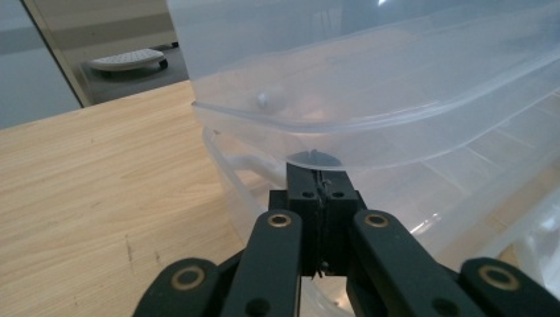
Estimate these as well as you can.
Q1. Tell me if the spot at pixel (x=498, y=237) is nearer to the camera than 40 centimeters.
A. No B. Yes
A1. B

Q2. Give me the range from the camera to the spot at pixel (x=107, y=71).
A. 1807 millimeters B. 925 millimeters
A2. A

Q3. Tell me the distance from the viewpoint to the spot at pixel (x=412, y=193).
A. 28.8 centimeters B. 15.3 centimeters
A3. A

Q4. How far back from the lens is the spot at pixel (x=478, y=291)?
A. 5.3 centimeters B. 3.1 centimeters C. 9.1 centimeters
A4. A

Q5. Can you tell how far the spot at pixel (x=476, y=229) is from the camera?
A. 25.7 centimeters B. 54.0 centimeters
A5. A

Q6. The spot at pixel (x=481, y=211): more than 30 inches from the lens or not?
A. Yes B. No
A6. B

